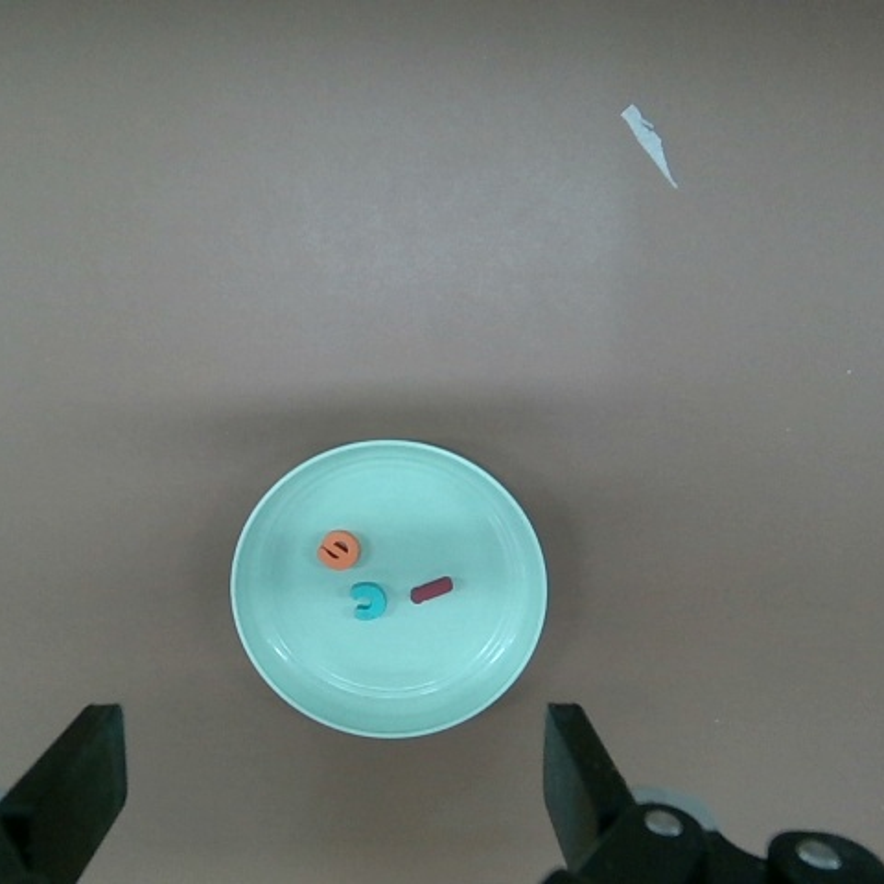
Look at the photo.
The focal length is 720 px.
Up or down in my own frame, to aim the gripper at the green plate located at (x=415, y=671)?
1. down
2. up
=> 1.
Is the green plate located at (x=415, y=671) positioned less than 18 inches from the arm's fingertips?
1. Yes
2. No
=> 1.
